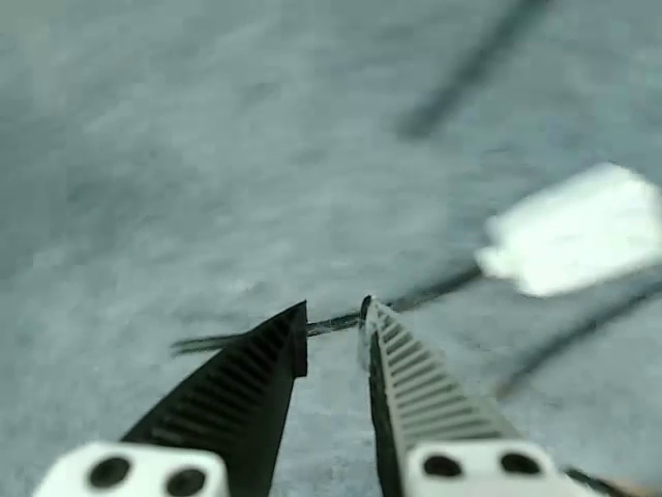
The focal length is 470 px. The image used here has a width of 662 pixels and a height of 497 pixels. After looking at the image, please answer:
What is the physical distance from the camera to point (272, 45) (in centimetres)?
14.3

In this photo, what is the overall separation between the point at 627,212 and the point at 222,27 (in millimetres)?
139

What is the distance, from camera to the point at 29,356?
0.200 m

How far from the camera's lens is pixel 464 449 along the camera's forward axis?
0.075 m

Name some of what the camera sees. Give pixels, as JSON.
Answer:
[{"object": "thin black cord", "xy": [434, 290]}]

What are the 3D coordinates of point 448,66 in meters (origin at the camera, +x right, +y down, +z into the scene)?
(0.037, -0.057, 0.147)

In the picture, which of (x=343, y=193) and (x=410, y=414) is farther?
(x=343, y=193)

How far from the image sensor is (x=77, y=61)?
0.477 feet

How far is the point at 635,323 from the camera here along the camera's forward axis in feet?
0.632

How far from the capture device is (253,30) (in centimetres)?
14.2

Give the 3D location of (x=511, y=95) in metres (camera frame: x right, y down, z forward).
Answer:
(0.058, -0.049, 0.151)

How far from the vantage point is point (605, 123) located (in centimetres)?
15.5

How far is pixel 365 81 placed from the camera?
14.9 centimetres

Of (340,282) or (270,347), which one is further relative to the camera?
(340,282)

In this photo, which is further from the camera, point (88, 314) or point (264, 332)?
point (88, 314)

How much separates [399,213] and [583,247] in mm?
62

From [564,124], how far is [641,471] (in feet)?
0.620

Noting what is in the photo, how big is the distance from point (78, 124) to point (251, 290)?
83 millimetres
